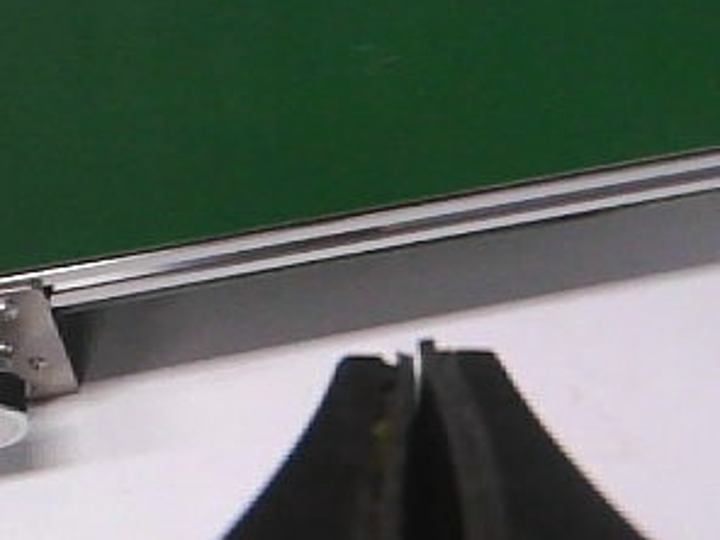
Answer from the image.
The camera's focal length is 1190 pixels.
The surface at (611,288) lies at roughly 43.3cm from the camera.
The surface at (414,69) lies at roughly 39.8cm from the camera.
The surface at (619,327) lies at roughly 42.4cm from the camera.
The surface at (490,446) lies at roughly 9.8cm from the camera.
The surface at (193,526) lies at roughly 38.9cm from the camera.
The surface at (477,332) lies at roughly 42.5cm from the camera.
